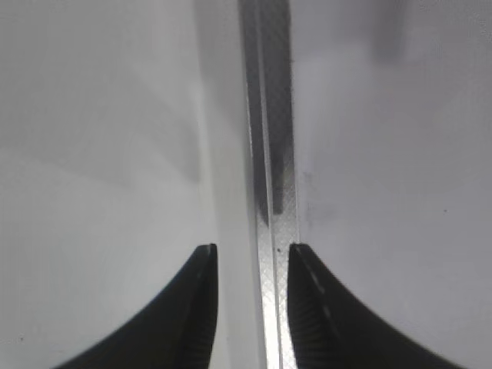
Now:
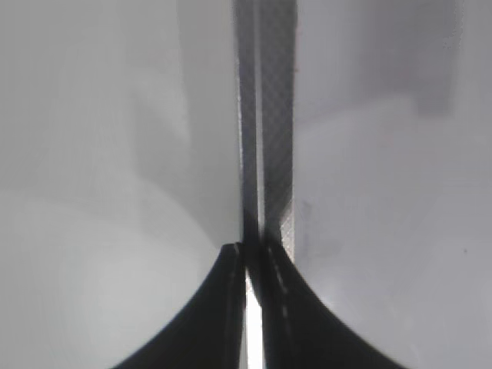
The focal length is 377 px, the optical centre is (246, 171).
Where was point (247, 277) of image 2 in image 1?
[259, 233]
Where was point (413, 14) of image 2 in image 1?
[389, 15]
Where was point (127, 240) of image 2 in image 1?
[158, 209]
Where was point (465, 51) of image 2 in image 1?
[434, 43]
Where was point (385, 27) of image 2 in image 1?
[366, 26]
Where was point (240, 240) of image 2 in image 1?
[252, 207]
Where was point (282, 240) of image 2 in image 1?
[287, 204]
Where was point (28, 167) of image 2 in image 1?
[79, 149]
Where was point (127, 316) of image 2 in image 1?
[159, 275]
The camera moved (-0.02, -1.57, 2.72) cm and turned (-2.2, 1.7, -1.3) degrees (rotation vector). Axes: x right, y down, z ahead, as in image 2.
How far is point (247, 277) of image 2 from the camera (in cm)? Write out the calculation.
In image 1: (259, 233)
Lens distortion: small
With the camera's turn undone = (259, 233) rotated by (2.2, -1.7, 1.3) degrees = (247, 218)
Parallax in y = 218 - 277 = -59 px
Pixels from centre = 218 - 171 = 47 px
Depth = (focal length * move down - pixels from centre * move ahead) / parallax = (377 * (-1.57) - 47 * 2.72) / (-59) = (-591.89 - 127.84) / (-59) = -719.73 / (-59) = 12.2 cm
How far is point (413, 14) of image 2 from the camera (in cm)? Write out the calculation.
In image 1: (389, 15)
Lens distortion: small
With the camera's turn undone = (389, 15) rotated by (2.2, -1.7, 1.3) degrees = (382, 3)
Parallax in x = 382 - 413 = -31 px
Pixels from centre = 382 - 246 = 136 px
Depth = (focal length * move right - pixels from centre * move ahead) / parallax = (377 * (-0.02) - 136 * 2.72) / (-31) = (-7.54 - 369.92) / (-31) = -377.46 / (-31) = 12.2 cm
